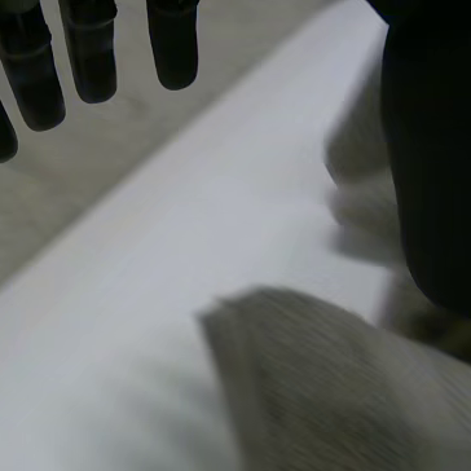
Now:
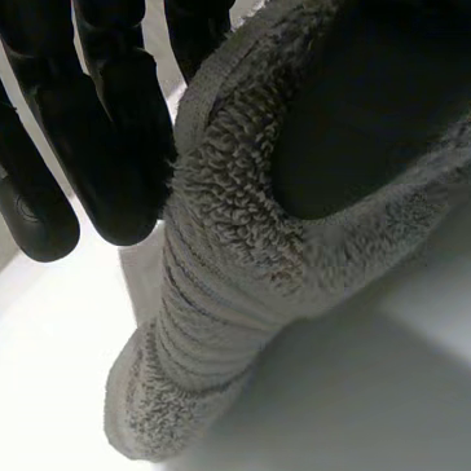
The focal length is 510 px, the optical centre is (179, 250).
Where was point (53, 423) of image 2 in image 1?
out of view
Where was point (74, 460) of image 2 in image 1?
out of view
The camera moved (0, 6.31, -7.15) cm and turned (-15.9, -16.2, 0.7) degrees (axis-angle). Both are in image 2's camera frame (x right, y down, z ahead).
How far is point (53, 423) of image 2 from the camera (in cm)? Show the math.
In image 1: out of view, so can't triangulate
Depth by eye ≈ 34.1 cm
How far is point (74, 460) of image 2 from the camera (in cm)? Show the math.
In image 1: out of view, so can't triangulate
Depth by eye ≈ 29.7 cm
